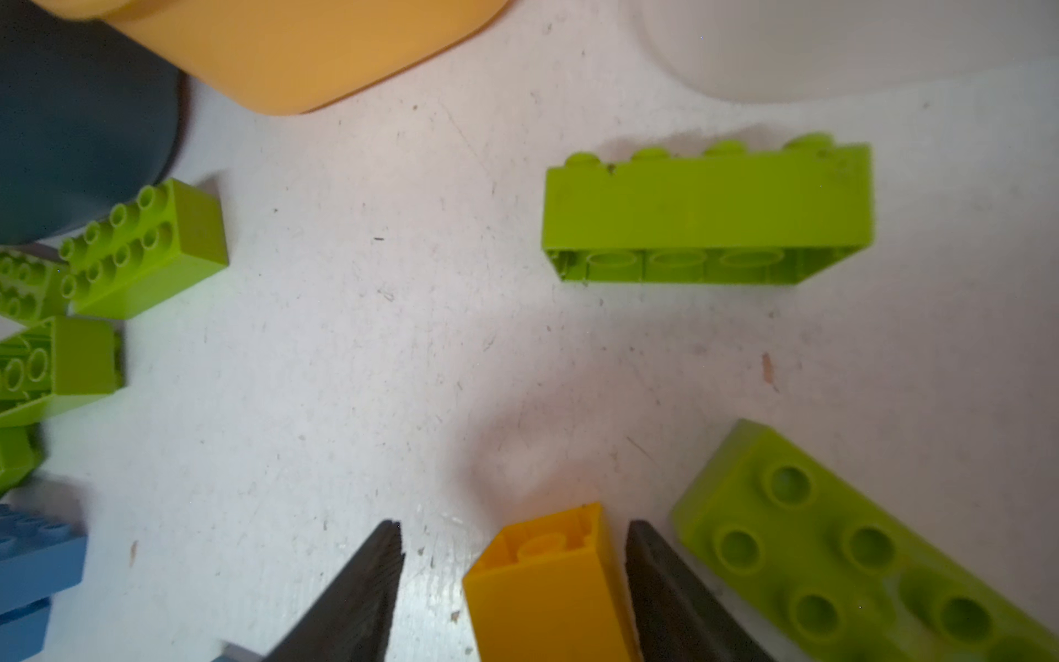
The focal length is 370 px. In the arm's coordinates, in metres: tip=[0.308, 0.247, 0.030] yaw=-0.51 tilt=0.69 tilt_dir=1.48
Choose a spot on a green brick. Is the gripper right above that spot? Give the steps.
Green brick: pixel (833, 569)
Where the gripper would land: (503, 542)
Error right in the image ~ 0.070 m
Error up in the image ~ 0.001 m
Image right, in the arm's axes = (cos(yaw), sin(yaw)) = (cos(-0.51), sin(-0.51)) = (0.873, -0.488)
Image up, in the arm's axes = (-sin(yaw), cos(yaw)) = (0.488, 0.873)
Move = error right * image right + error up * image up = 0.070 * (0.873, -0.488) + 0.001 * (0.488, 0.873) = (0.062, -0.033) m
New position = tip + move = (0.308, 0.247) + (0.062, -0.033) = (0.370, 0.214) m
Length of the move = sqrt(0.062**2 + (-0.033)**2) = 0.070 m
Lined up (within 0.02 m)? 0.070 >= 0.02, so no
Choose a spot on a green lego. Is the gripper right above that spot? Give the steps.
Green lego: pixel (722, 217)
Where the gripper would land: (503, 542)
Error right in the image ~ 0.051 m
Error up in the image ~ 0.068 m
Image right, in the arm's axes = (cos(yaw), sin(yaw)) = (cos(-0.51), sin(-0.51)) = (0.873, -0.488)
Image up, in the arm's axes = (-sin(yaw), cos(yaw)) = (0.488, 0.873)
Move = error right * image right + error up * image up = 0.051 * (0.873, -0.488) + 0.068 * (0.488, 0.873) = (0.078, 0.034) m
New position = tip + move = (0.308, 0.247) + (0.078, 0.034) = (0.386, 0.281) m
Length of the move = sqrt(0.078**2 + 0.034**2) = 0.085 m
Lined up (within 0.02 m)? 0.085 >= 0.02, so no
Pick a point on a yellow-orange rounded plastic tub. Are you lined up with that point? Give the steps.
Yellow-orange rounded plastic tub: pixel (284, 53)
Where the gripper would land: (503, 542)
Error right in the image ~ -0.067 m
Error up in the image ~ 0.133 m
Image right, in the arm's axes = (cos(yaw), sin(yaw)) = (cos(-0.51), sin(-0.51)) = (0.873, -0.488)
Image up, in the arm's axes = (-sin(yaw), cos(yaw)) = (0.488, 0.873)
Move = error right * image right + error up * image up = -0.067 * (0.873, -0.488) + 0.133 * (0.488, 0.873) = (0.006, 0.149) m
New position = tip + move = (0.308, 0.247) + (0.006, 0.149) = (0.314, 0.396) m
Length of the move = sqrt(0.006**2 + 0.149**2) = 0.149 m
Lined up (within 0.02 m)? 0.149 >= 0.02, so no
